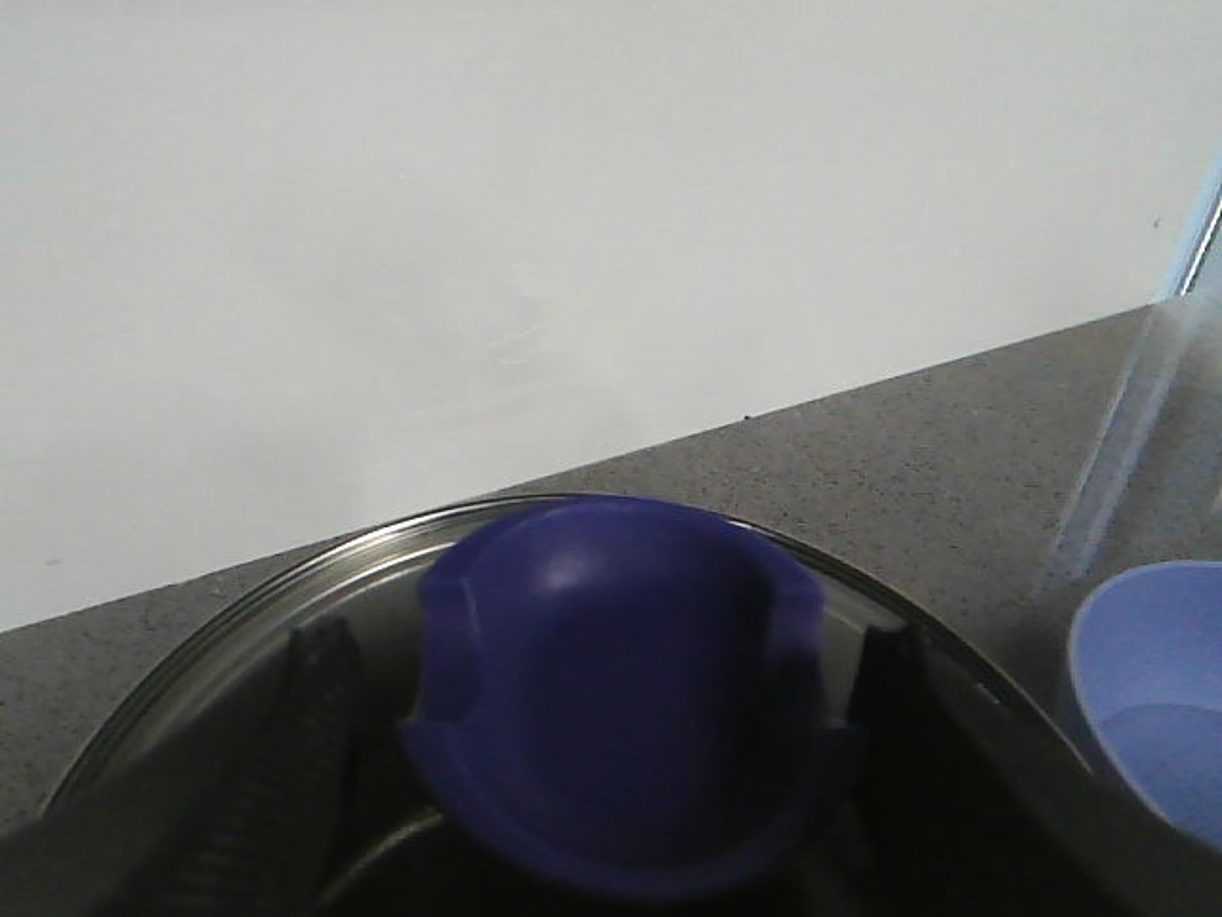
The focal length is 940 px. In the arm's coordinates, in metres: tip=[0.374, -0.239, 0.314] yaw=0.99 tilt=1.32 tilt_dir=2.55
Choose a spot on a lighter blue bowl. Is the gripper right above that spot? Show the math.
Lighter blue bowl: pixel (1138, 711)
Going straight down, the gripper lands at: (605, 722)
Offset right in the picture ≈ 0.202 m
Offset up in the picture ≈ 0.141 m
Picture right, in the arm's axes = (cos(yaw), sin(yaw)) = (cos(0.99), sin(0.99)) = (0.549, 0.836)
Picture up, in the arm's axes = (-sin(yaw), cos(yaw)) = (-0.836, 0.549)
Move = offset right × picture right + offset up × picture up = 0.202 × (0.549, 0.836) + 0.141 × (-0.836, 0.549) = (-0.007, 0.246) m
New position = tip + move = (0.374, -0.239) + (-0.007, 0.246) = (0.367, 0.007) m
Distance to move = √((-0.007)² + 0.246²) = 0.246 m
Lined up (within 0.02 m)? 0.246 ≥ 0.02, so no
